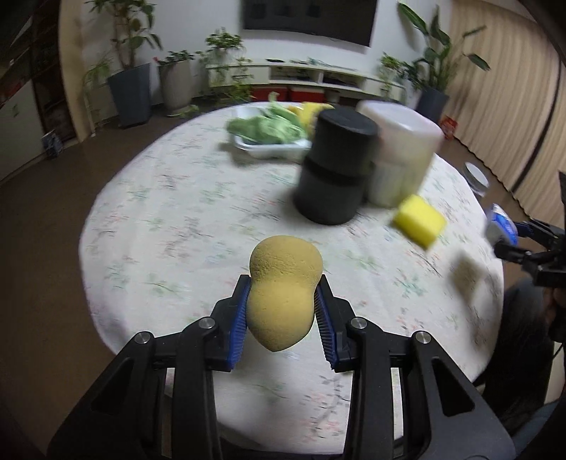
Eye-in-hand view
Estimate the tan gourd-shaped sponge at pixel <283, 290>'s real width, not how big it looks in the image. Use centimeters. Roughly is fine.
3 centimeters.

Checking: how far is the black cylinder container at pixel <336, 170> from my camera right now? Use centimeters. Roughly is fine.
20 centimeters.

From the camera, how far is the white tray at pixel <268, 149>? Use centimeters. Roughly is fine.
29 centimeters.

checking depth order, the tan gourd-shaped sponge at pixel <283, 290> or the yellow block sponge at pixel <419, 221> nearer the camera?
The tan gourd-shaped sponge.

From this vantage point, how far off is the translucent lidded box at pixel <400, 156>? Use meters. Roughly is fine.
0.21 meters.

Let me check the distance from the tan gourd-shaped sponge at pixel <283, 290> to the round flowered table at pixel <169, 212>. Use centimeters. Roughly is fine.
20 centimeters.

